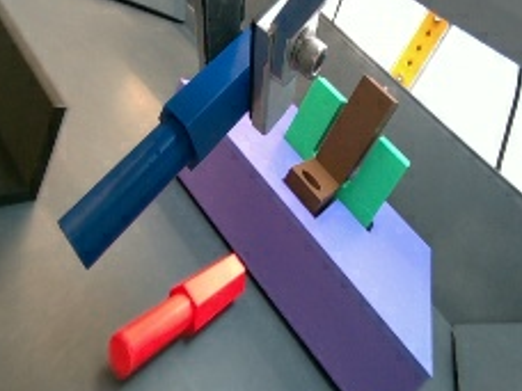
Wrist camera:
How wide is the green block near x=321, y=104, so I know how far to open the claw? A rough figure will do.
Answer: 0.03m
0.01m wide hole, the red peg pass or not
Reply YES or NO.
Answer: NO
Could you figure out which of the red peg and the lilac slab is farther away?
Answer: the lilac slab
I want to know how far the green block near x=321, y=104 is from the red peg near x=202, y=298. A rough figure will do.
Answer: 0.20m
